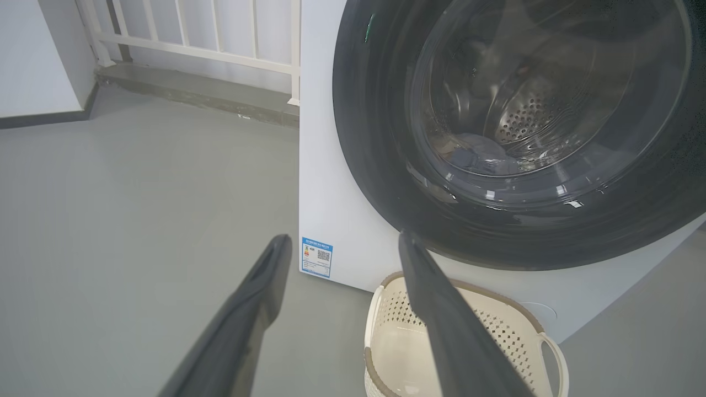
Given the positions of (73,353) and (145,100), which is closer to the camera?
(73,353)

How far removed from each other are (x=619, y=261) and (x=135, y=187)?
3.610 feet

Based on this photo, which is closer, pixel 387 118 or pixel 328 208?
pixel 387 118

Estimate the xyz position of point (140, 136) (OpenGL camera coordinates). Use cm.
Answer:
(-80.0, 20.6, -99.9)

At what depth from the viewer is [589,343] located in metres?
0.54

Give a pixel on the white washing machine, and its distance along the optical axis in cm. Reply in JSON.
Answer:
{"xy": [325, 193], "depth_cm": 44.6}

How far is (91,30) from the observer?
3.638ft

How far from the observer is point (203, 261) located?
0.60 metres

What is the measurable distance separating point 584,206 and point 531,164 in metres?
0.08

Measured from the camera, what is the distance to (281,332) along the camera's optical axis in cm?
49.4

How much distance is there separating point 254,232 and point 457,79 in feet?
1.89

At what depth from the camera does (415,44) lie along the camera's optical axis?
0.30m

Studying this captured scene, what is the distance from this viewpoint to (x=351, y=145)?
0.35 m

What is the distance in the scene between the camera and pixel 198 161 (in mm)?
909

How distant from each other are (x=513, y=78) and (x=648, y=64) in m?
0.13

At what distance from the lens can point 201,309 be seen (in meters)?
0.51

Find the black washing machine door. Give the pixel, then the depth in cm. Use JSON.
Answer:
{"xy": [374, 165], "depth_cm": 35.8}

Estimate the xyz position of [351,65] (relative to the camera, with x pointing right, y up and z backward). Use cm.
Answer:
(0.0, 13.5, -29.0)

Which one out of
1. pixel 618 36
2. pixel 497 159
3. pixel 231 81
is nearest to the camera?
pixel 618 36
